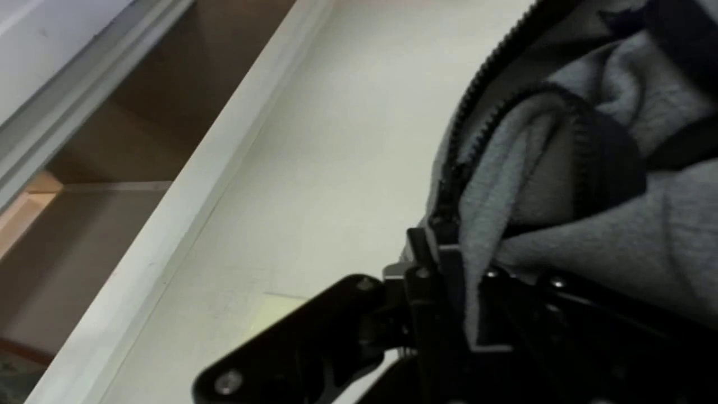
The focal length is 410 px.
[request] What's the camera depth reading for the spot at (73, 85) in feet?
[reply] about 4.2 feet
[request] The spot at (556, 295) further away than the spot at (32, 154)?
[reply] no
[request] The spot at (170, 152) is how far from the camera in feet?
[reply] about 7.4 feet
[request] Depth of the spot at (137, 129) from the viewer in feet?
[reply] about 7.0 feet
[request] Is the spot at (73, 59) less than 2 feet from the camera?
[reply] no
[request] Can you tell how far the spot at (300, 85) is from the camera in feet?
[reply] about 1.9 feet
